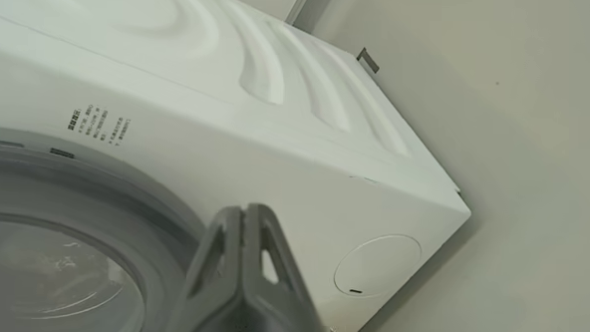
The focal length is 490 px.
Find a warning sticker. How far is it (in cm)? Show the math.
Position in the image: (93, 122)
Opposite edges: (72, 114), (126, 133)
Apparent span = √((126 - 72)² + (133 - 114)²) = 57 px
True span ≈ 4.5 cm
Depth = focal length × true span / apparent span = 490 × 4.5 / 57 = 38.7 cm
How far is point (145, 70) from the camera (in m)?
0.42
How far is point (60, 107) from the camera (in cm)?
38.5
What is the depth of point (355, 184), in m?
0.48
